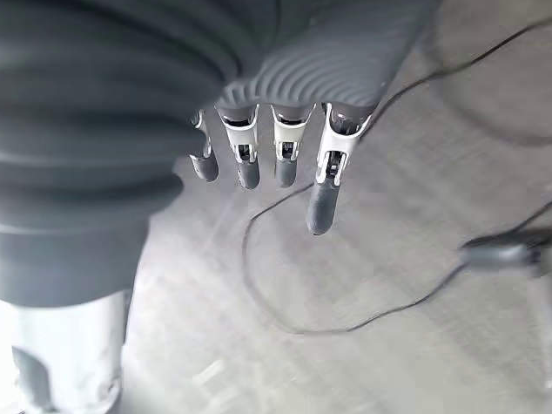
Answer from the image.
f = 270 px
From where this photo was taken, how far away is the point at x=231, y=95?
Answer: 4 in
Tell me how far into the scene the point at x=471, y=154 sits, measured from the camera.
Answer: 21 in
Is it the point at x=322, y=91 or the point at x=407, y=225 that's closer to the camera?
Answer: The point at x=322, y=91
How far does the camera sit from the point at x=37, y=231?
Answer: 2 in
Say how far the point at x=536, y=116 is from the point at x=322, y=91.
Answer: 24 in
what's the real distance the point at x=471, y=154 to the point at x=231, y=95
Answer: 24 in
